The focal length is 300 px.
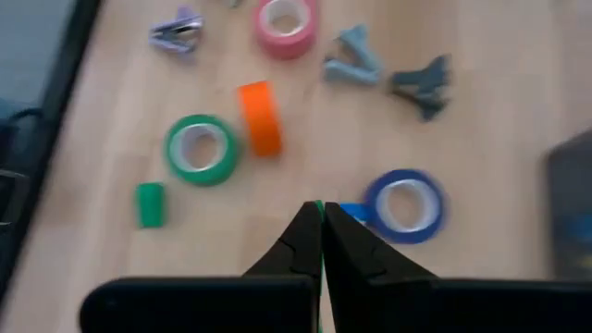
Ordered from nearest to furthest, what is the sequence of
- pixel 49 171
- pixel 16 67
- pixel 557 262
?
pixel 557 262, pixel 49 171, pixel 16 67

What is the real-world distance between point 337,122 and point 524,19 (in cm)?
22.5

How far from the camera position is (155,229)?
262 millimetres

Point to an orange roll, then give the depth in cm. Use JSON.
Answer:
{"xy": [259, 118], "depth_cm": 22.5}

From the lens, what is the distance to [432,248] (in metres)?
0.254

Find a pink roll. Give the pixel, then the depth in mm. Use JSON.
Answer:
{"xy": [287, 20], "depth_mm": 289}

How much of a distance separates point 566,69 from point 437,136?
0.148 m

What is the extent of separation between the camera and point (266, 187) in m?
0.269

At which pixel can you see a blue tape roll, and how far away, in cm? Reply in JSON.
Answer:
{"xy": [404, 205], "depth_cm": 26.2}

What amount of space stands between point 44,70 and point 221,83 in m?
0.180

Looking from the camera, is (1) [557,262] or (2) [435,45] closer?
(1) [557,262]

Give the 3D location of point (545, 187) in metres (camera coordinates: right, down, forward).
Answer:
(0.222, 0.018, 0.264)

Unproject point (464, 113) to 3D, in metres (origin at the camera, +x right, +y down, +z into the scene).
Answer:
(0.160, -0.051, 0.282)

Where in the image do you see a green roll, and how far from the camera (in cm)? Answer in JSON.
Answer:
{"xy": [202, 148], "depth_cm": 27.7}

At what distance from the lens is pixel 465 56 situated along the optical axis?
0.295 m

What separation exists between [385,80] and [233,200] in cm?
18.3

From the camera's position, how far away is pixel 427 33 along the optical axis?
0.990ft

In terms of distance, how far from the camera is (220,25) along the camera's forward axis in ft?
1.011

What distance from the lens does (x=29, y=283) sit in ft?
0.833

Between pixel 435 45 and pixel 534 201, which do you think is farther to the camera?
pixel 435 45

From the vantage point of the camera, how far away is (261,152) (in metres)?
0.242
